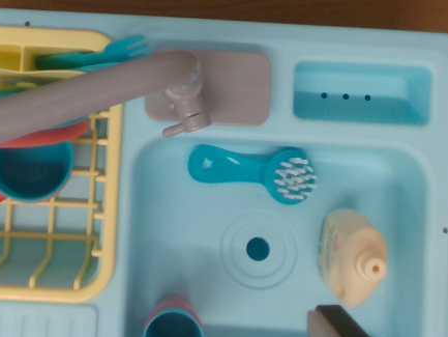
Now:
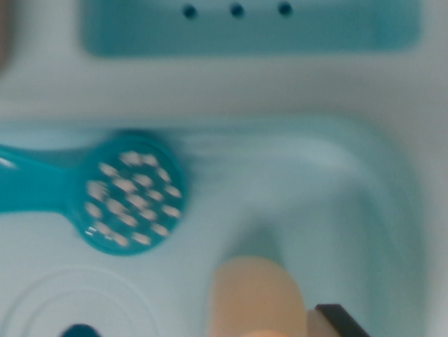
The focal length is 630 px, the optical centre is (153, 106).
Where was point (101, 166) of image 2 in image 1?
[282, 163]
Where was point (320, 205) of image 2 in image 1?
[376, 188]
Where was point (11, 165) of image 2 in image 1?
[233, 160]
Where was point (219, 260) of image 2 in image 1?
[327, 211]
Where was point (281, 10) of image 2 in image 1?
[366, 99]
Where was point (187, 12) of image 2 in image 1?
[323, 96]
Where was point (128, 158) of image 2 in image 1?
[296, 160]
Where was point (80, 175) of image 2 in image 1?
[272, 166]
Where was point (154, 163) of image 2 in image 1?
[307, 163]
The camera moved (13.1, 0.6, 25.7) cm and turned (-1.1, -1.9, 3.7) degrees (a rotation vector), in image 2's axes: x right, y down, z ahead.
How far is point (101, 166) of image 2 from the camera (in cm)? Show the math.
Match in image 1: (282, 163)
Lens distortion: small
Without the rotation = (282, 163) rotated by (1.1, 1.9, -3.7) degrees = (307, 142)
Disparity in x = 307 - 101 = 206 px
Pixels from centre = 307 - 153 = 154 px
Depth = (focal length * move right - pixels from centre * move ahead) / disparity = (630 * 13.1 - 154 * 25.7) / 206 = (8253 - 3957.8) / 206 = 4295.2 / 206 = 20.9 cm
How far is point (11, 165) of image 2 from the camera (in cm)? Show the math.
Match in image 1: (233, 160)
Lens distortion: small
Without the rotation = (233, 160) rotated by (1.1, 1.9, -3.7) degrees = (257, 142)
Disparity in x = 257 - 11 = 246 px
Pixels from centre = 257 - 153 = 104 px
Depth = (focal length * move right - pixels from centre * move ahead) / disparity = (630 * 13.1 - 104 * 25.7) / 246 = (8253 - 2672.8) / 246 = 5580.2 / 246 = 22.7 cm
